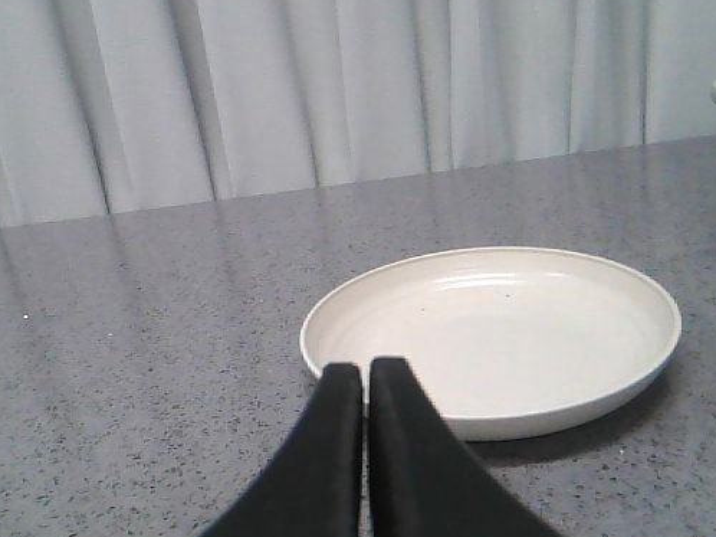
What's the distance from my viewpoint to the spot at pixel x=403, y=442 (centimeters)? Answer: It's 8.9 centimeters away.
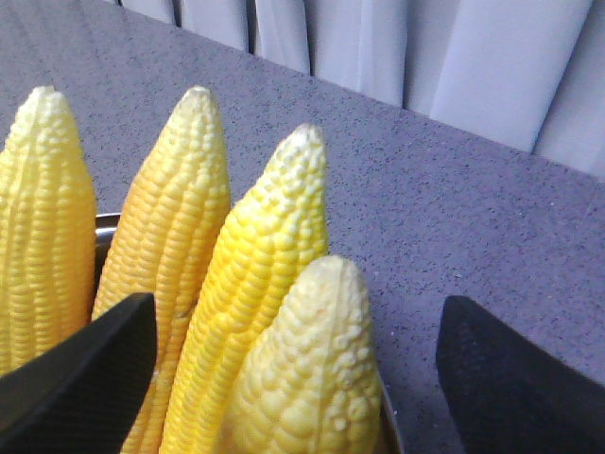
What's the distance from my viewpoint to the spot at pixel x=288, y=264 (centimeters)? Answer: It's 14.8 centimeters away.
